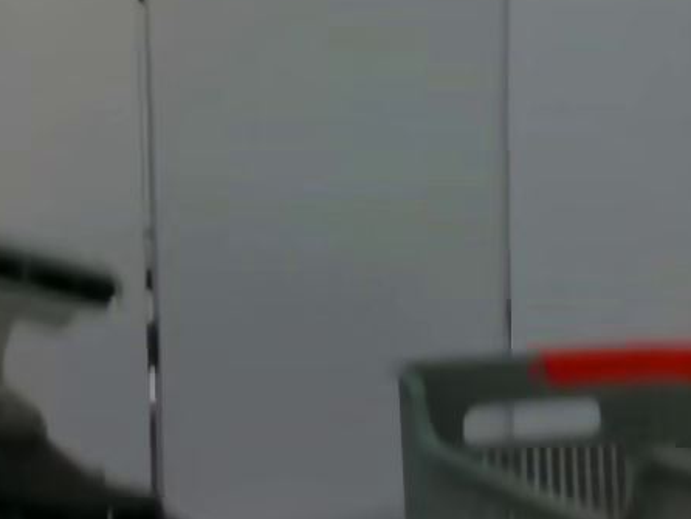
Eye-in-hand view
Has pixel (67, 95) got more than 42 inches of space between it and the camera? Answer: No
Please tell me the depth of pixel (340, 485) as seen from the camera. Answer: ~36.8 inches
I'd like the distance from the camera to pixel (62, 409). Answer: ~33.4 inches
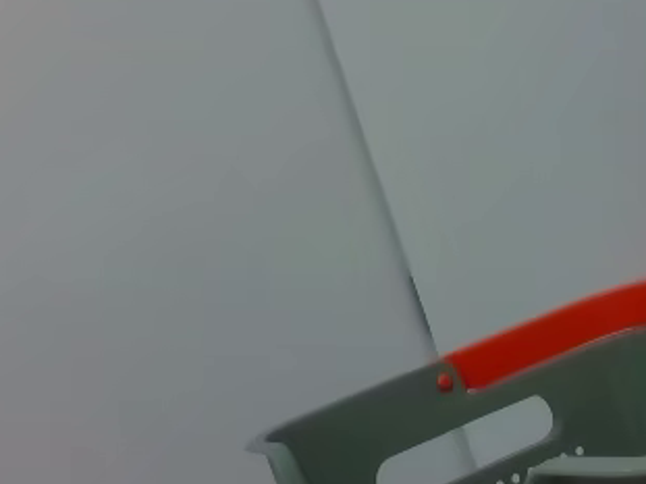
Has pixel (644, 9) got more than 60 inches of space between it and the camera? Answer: No
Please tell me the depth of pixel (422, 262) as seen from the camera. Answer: ~37.3 inches
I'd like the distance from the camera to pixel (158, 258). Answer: ~35.8 inches
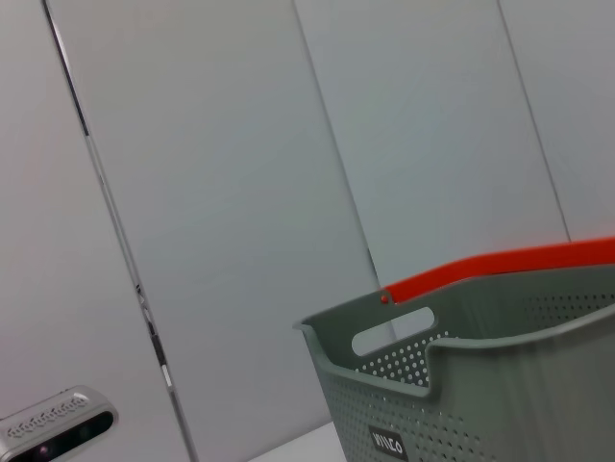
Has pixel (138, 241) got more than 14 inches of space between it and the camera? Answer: Yes
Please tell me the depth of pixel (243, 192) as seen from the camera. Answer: ~36.1 inches
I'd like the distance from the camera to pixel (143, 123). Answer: ~34.4 inches
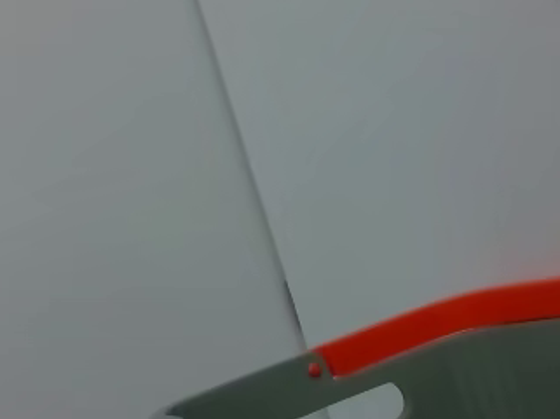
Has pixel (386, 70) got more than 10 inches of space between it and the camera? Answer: Yes
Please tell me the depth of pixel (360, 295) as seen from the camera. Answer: ~34.7 inches
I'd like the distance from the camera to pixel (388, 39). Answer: ~30.3 inches
